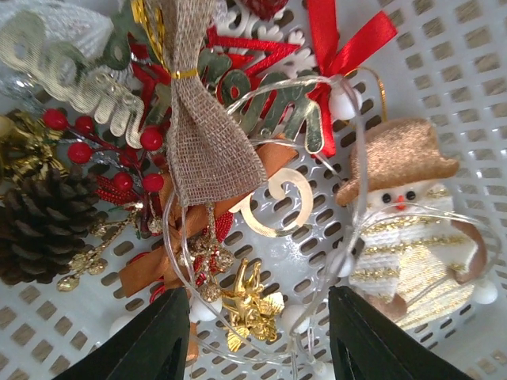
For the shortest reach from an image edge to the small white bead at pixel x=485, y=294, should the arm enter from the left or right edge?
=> right
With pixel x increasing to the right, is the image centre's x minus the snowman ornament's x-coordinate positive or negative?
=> negative
